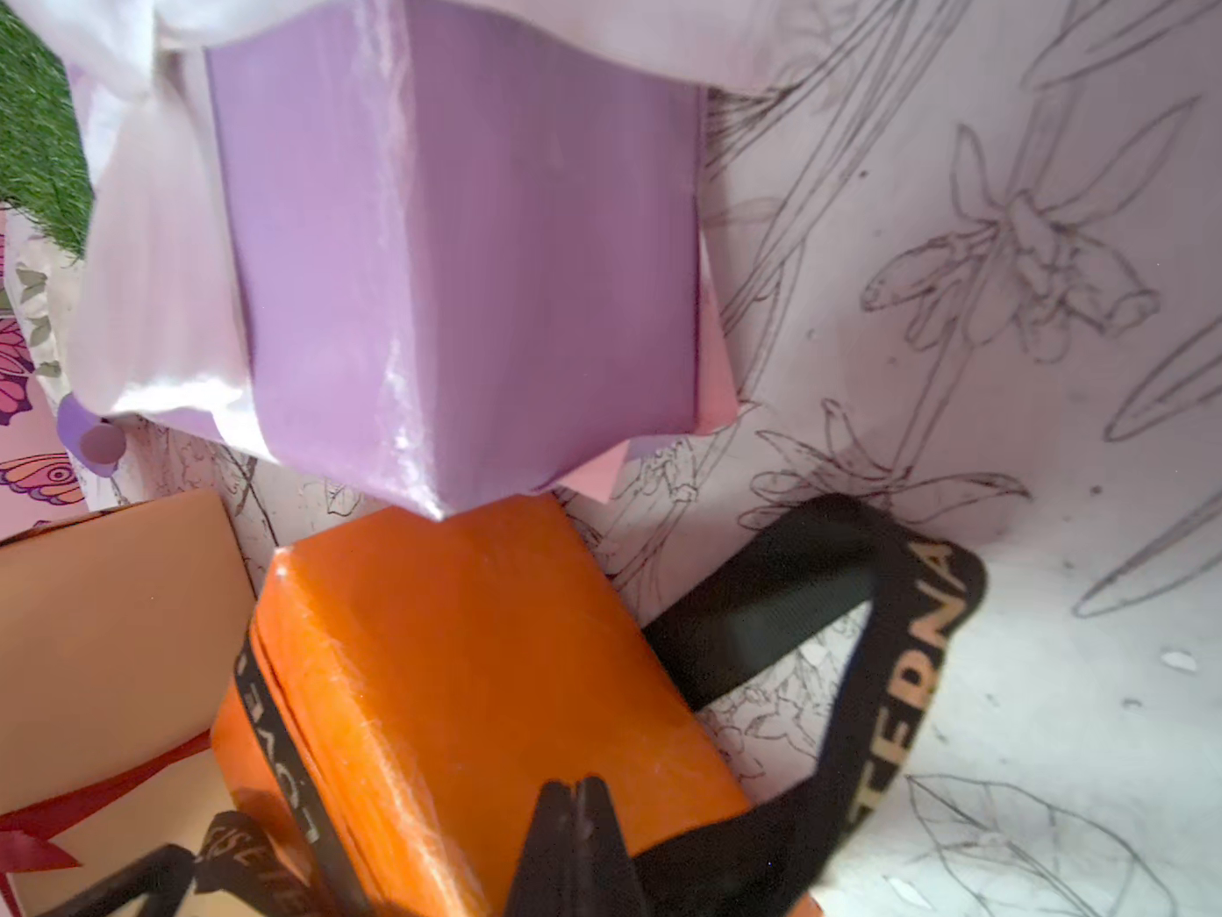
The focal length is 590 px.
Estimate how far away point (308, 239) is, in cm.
9.0
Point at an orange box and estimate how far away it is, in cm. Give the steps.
Position in the image: (464, 674)
Edges: (309, 778), (634, 621)
Span in the image = √((634 − 309)² + (778 − 621)²) = 361 px
Physical span ≈ 8.6 cm
Depth = focal length × physical span / span in the image = 590 × 8.6 / 361 = 14.1 cm
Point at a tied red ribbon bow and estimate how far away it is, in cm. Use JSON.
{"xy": [2, 846], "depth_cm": 27.5}
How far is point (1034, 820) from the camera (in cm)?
11.6
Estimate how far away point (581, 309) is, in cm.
10.0
